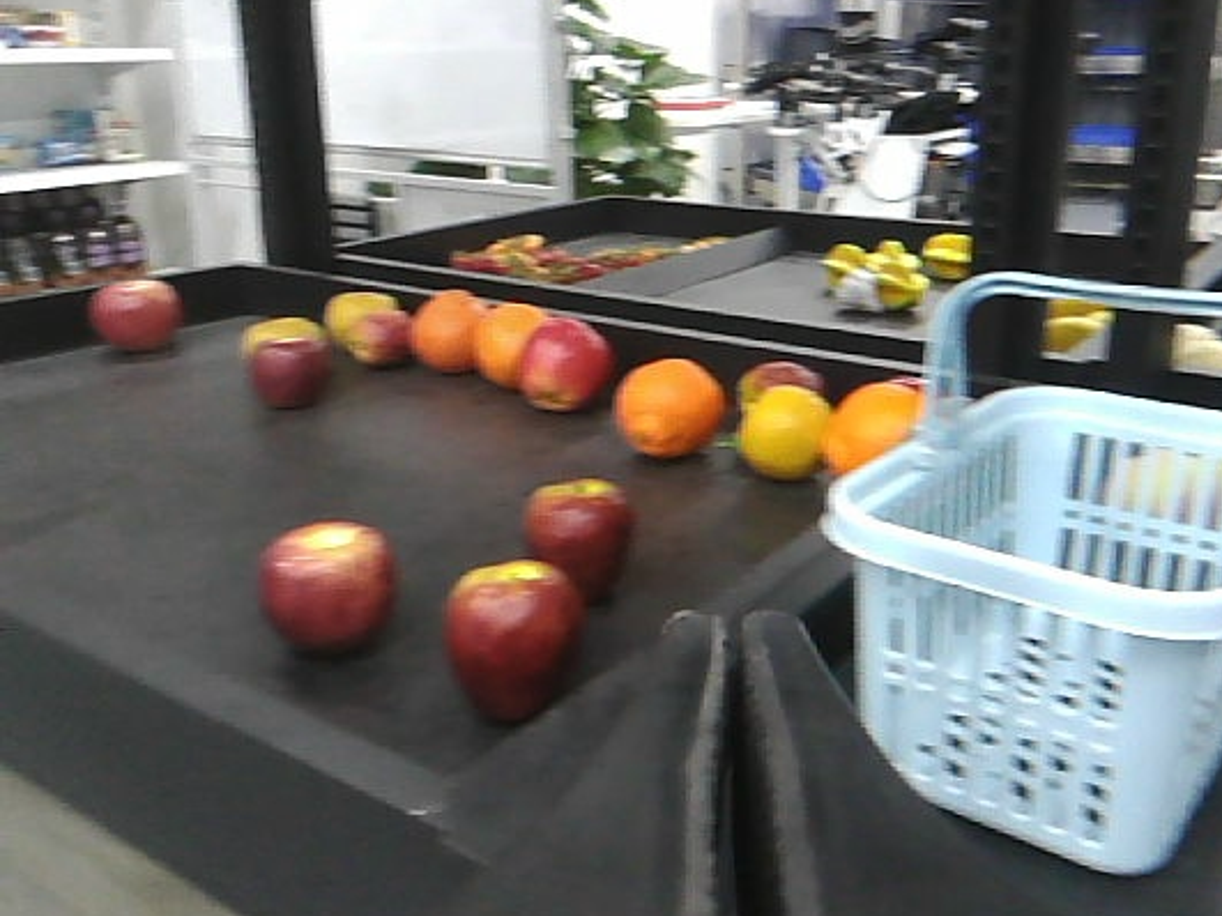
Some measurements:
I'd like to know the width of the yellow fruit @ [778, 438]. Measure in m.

About 0.066m

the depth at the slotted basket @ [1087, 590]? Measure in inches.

About 17.6in

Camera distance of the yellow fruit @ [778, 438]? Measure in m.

About 0.949m

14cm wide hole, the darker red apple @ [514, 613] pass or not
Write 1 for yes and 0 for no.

1

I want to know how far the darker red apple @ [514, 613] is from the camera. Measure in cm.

About 60.6cm

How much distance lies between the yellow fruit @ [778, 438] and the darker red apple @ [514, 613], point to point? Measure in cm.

About 38.5cm

